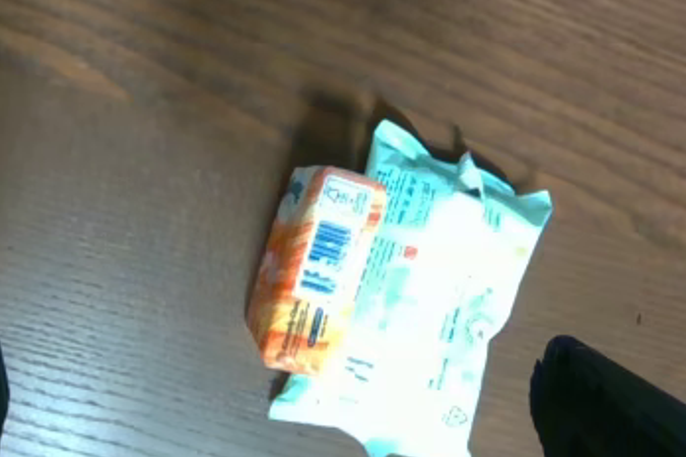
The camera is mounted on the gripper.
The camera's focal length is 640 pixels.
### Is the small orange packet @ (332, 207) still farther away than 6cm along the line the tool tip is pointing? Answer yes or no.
yes

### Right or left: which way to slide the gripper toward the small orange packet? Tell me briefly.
Looks like right.

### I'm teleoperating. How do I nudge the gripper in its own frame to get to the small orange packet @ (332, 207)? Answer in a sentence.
Shift 2.5cm right, 4.9cm down and 12.7cm forward.

